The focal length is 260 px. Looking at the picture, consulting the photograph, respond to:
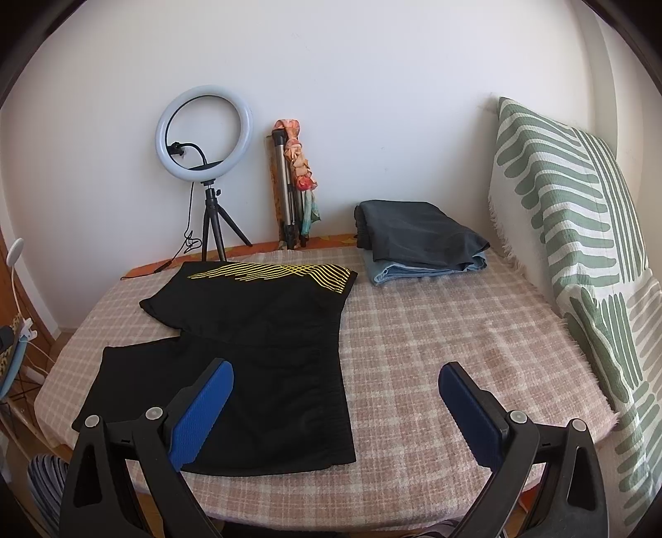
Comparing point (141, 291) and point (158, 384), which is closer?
point (158, 384)

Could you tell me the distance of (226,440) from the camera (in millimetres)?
255

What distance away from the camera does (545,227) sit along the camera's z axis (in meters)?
0.42

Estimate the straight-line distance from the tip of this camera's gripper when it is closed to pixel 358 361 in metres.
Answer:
0.24

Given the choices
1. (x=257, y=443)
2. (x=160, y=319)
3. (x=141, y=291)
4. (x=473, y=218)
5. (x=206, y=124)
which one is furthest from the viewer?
(x=473, y=218)

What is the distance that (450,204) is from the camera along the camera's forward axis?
0.66 m

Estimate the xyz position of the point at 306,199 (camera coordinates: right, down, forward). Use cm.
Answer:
(-6.2, -20.7, 59.5)

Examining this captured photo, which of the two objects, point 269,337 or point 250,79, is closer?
point 269,337

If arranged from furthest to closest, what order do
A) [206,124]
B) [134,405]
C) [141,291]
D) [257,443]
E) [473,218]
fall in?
[473,218], [141,291], [206,124], [134,405], [257,443]

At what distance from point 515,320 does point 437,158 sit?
1.512 ft

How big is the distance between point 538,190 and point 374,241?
421mm

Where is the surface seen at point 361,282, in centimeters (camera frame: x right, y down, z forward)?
(5.9, -0.5, 51.5)

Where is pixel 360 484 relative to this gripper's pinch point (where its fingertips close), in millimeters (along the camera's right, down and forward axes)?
(29, 178, 84)

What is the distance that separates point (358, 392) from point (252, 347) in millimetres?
178

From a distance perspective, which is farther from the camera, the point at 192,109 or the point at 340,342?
the point at 192,109

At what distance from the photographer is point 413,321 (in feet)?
1.35

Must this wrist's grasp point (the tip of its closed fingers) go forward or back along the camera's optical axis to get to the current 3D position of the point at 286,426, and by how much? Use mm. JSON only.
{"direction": "forward", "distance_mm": 141}

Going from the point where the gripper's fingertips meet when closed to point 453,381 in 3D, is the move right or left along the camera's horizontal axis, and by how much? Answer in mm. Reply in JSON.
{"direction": "right", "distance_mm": 48}

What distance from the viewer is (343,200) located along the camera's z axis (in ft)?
2.18

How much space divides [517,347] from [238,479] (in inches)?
17.59

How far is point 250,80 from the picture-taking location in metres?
0.46

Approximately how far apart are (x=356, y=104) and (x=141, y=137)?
0.62m

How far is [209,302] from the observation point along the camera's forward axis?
0.49m

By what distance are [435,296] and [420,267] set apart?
0.06m

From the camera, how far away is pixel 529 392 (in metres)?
0.26

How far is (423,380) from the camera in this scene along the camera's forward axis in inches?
12.46

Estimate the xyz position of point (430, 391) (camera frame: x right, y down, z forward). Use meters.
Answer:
(0.131, 0.142, 0.302)
